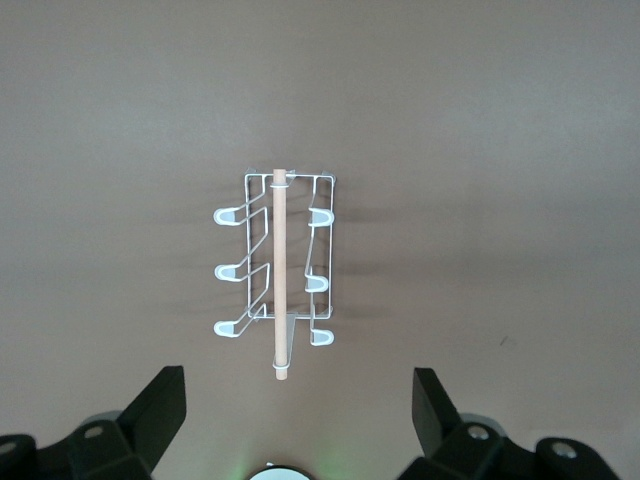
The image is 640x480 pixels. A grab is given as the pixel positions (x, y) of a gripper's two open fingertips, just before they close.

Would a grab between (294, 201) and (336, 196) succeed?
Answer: No

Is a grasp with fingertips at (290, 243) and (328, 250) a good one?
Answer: No

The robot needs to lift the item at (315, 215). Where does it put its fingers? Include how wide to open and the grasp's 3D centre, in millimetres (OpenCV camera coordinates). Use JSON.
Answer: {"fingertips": [[320, 196], [321, 230]], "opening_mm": 41, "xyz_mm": [-3, -36, 466]}

